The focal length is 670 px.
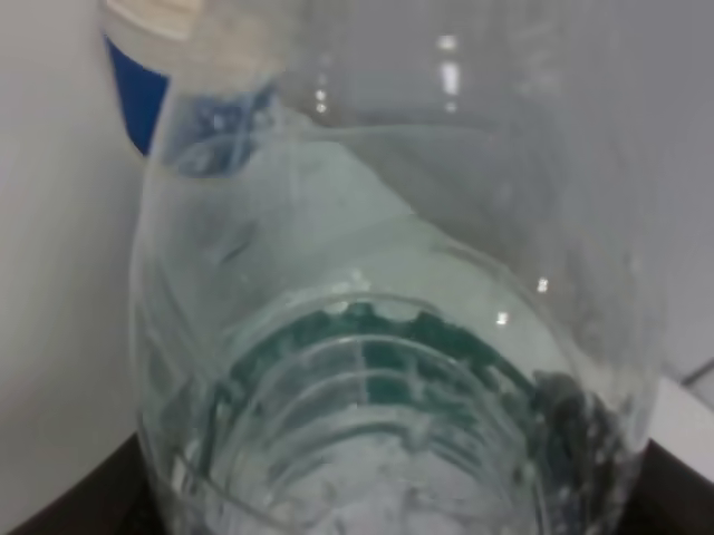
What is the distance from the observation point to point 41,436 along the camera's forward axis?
0.24 meters

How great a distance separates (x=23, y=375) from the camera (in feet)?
0.82

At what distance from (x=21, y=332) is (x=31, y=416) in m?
0.04

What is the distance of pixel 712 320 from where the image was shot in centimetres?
29.4

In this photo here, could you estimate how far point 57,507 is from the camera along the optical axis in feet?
0.26

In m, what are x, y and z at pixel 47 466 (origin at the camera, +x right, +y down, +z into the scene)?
(-0.107, 0.068, 0.236)

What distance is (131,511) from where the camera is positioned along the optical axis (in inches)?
3.09

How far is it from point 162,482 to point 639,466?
0.200 ft

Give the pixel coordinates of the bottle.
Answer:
[392, 368]

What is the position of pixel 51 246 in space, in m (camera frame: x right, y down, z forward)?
(-0.127, -0.011, 0.285)

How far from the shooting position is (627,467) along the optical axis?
0.282ft

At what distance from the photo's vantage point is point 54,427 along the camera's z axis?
24.3 centimetres

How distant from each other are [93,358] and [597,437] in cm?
21.4

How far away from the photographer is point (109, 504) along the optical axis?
80mm
